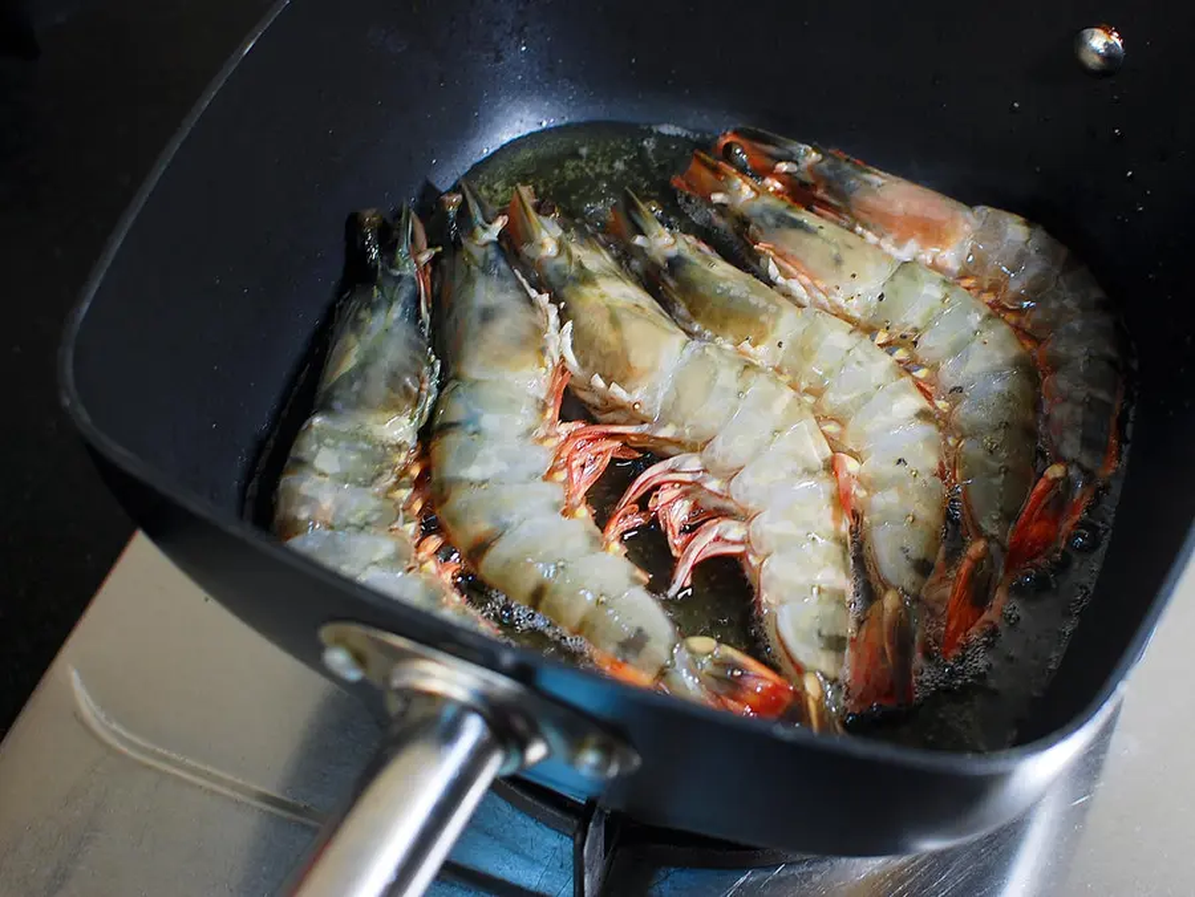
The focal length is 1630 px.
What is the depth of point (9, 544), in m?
0.503
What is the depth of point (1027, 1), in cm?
41.0
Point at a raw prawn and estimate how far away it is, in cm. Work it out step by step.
Location: (709, 450)
Edges: (522, 187), (833, 725)
Span in the image = √((833 − 522)² + (725 − 187)²) = 621 px
Real span ≈ 15.0 cm
Distance from the camera = focal length × real span / span in the image = 1630 × 15.0 / 621 = 39.4 cm
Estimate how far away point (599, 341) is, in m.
0.409
